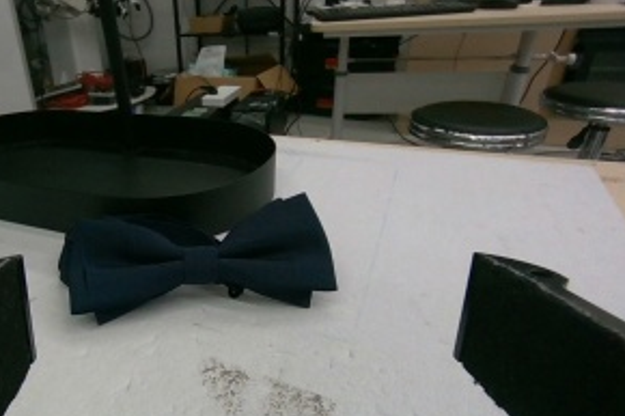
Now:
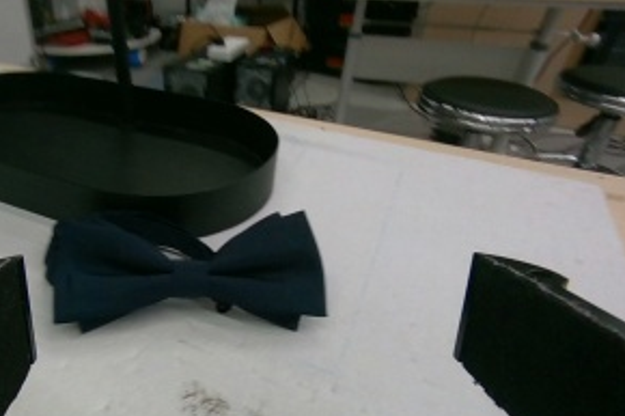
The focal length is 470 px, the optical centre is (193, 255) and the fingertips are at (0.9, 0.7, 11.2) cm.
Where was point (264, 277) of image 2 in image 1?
[272, 257]
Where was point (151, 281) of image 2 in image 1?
[163, 268]
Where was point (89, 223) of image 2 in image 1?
[97, 219]
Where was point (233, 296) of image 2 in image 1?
[244, 276]
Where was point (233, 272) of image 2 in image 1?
[242, 254]
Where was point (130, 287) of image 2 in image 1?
[143, 276]
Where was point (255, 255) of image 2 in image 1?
[262, 237]
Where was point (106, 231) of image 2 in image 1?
[115, 226]
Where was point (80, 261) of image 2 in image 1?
[93, 256]
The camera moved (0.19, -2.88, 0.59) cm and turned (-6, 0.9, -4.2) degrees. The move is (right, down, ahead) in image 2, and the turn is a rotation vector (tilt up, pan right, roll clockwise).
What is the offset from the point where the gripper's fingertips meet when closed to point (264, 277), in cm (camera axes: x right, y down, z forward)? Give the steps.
Match in image 1: (272, 257)
Lens distortion: small
Without the rotation = (272, 257) rotated by (6, -0.9, 4.2) degrees = (266, 213)
Disparity in y = 213 - 277 = -64 px
Pixels from centre = 213 - 255 = -42 px
Depth = (focal length * move down - pixels from centre * move ahead) / disparity = (470 * (-2.88) - (-42) * 0.59) / (-64) = (-1353.6 - (-24.78)) / (-64) = -1328.82 / (-64) = 20.8 cm
Right of the camera = (x - centre x) * depth / focal length = (264 - 193) * 20.8 / 470 = 3.1 cm
Down from the camera = (y - centre y) * depth / focal length = (277 - 255) * 20.8 / 470 = 1.0 cm
Offset = (right, down, depth) - fingertips = (3.1, 1.0, 20.8) - (0.9, 0.7, 11.2) = (2.2, 0.3, 9.6) cm
Would closing now pinch that exact spot? no
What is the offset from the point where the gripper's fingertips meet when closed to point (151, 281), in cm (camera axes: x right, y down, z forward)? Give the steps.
Match in image 1: (163, 268)
Lens distortion: small
Without the rotation = (163, 268) rotated by (6, -0.9, 4.2) degrees = (156, 216)
Disparity in y = 216 - 281 = -65 px
Pixels from centre = 216 - 255 = -39 px
Depth = (focal length * move down - pixels from centre * move ahead) / disparity = (470 * (-2.88) - (-39) * 0.59) / (-65) = (-1353.6 - (-23.01)) / (-65) = -1330.59 / (-65) = 20.5 cm
Right of the camera = (x - centre x) * depth / focal length = (151 - 193) * 20.5 / 470 = -1.8 cm
Down from the camera = (y - centre y) * depth / focal length = (281 - 255) * 20.5 / 470 = 1.1 cm
Offset = (right, down, depth) - fingertips = (-1.8, 1.1, 20.5) - (0.9, 0.7, 11.2) = (-2.7, 0.4, 9.3) cm
Would closing now pinch that exact spot? no
